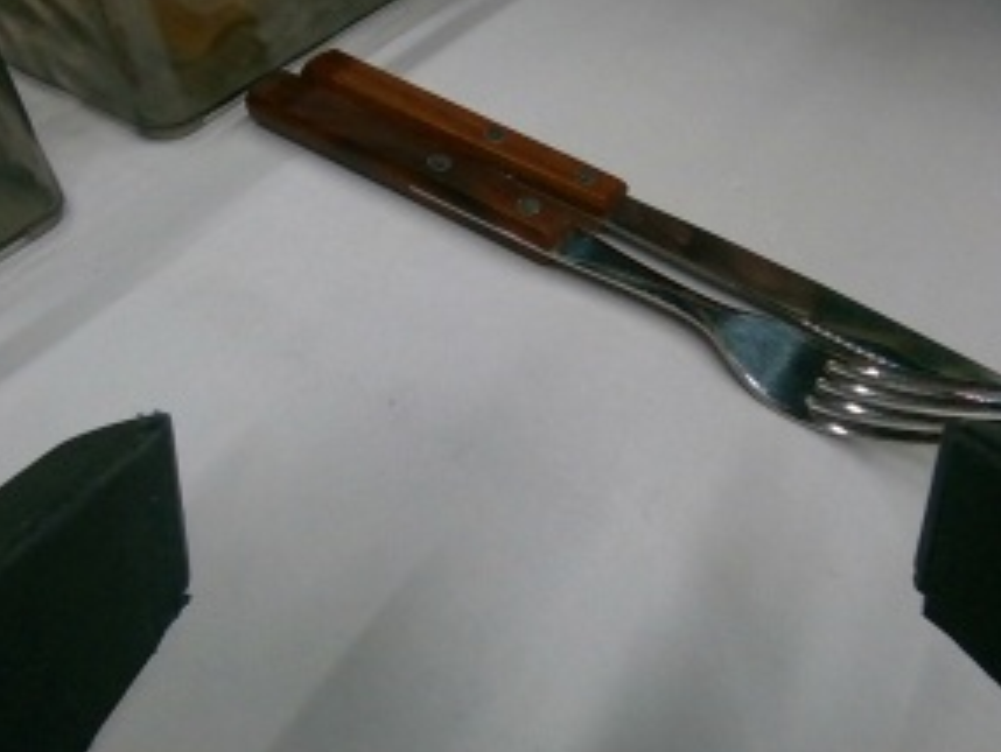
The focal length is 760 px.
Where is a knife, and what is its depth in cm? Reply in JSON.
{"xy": [785, 295], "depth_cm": 17.4}
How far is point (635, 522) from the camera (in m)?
0.143
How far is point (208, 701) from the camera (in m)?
0.119
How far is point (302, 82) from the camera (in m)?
0.208
